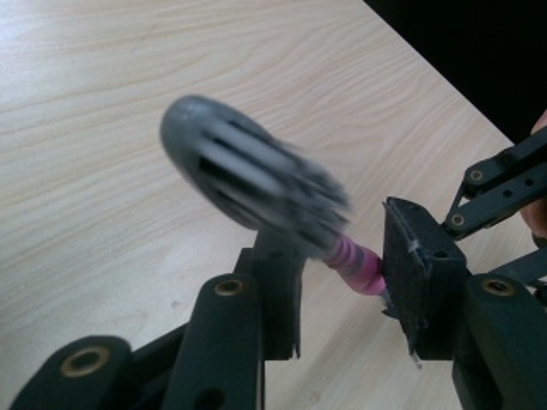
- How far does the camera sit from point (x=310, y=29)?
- 376 millimetres
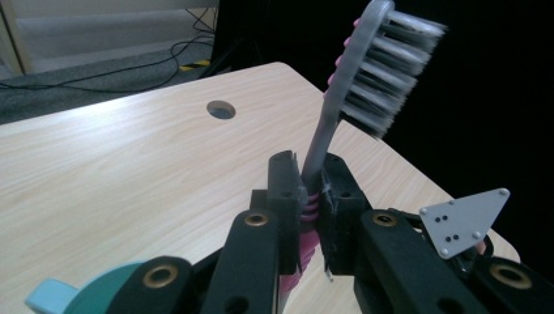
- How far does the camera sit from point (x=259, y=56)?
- 1456 millimetres
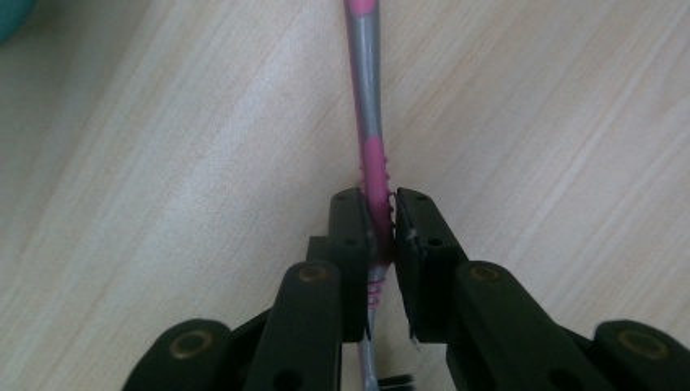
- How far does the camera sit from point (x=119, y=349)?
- 119 millimetres
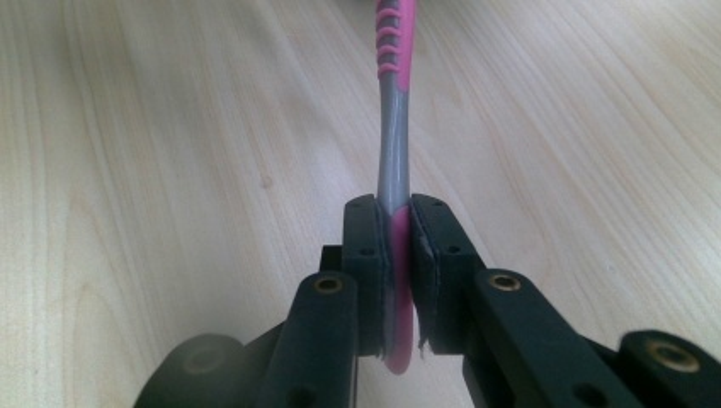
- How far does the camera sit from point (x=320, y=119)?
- 187 millimetres
